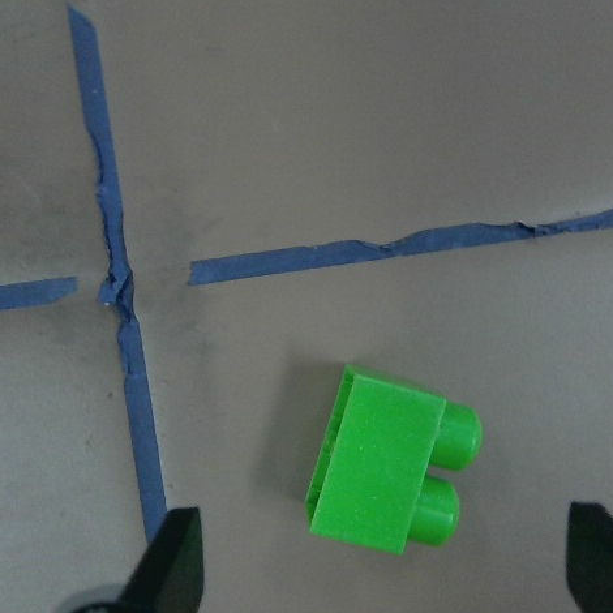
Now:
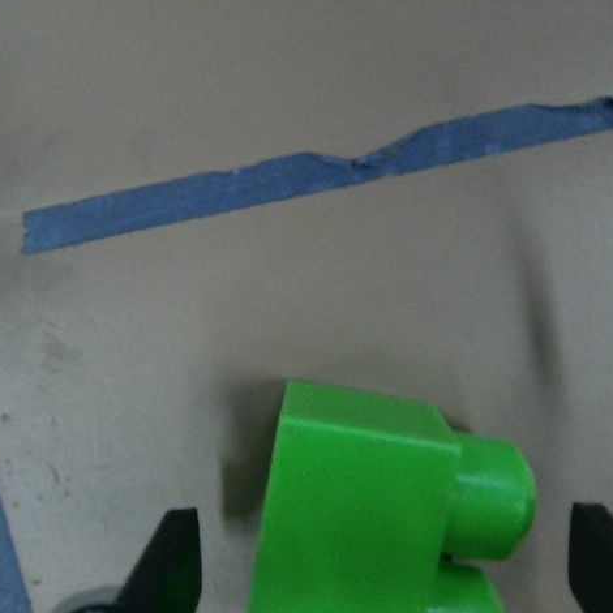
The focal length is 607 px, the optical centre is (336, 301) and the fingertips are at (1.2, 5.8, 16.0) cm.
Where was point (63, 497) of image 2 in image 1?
[194, 431]
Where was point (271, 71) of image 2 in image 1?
[337, 190]
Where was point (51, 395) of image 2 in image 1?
[194, 369]
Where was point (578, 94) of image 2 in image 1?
[504, 219]
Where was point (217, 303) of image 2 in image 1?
[298, 320]
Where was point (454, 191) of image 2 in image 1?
[435, 267]
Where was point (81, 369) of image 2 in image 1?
[214, 354]
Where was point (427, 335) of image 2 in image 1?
[416, 345]
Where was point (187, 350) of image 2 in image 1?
[277, 345]
